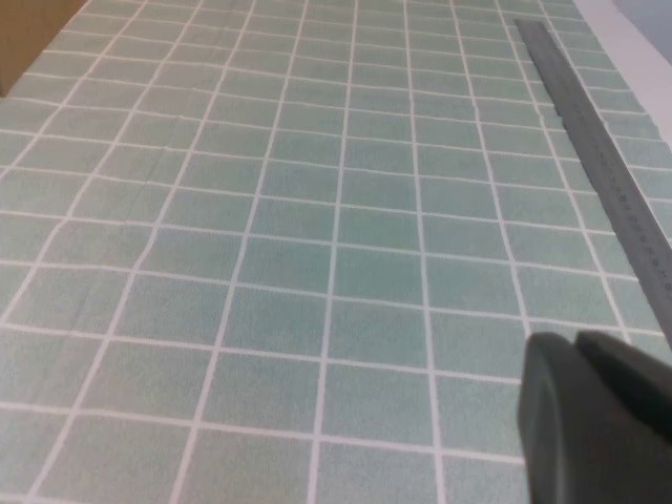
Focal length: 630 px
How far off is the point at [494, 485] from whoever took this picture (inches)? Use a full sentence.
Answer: From the lens, the point at [494, 485] is about 9.7 inches away.
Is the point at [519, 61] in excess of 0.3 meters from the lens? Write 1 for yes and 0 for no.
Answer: 1
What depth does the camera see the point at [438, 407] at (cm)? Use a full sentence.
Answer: Seen from the camera, the point at [438, 407] lies at a depth of 27.4 centimeters.
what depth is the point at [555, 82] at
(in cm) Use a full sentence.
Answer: Along the camera's viewing axis, the point at [555, 82] is 54.8 centimeters out.
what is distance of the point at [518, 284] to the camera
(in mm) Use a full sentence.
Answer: The z-distance from the camera to the point at [518, 284] is 341 millimeters.
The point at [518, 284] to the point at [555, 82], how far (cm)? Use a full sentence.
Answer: The segment joining the point at [518, 284] and the point at [555, 82] has a length of 28.1 centimeters.
